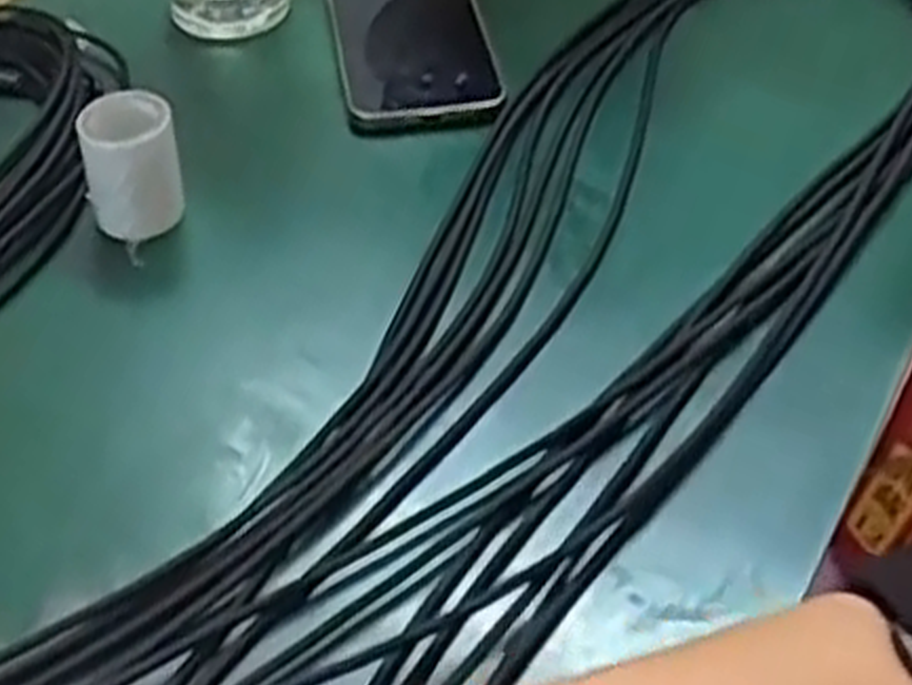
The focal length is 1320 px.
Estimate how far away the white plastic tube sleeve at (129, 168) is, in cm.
57.3
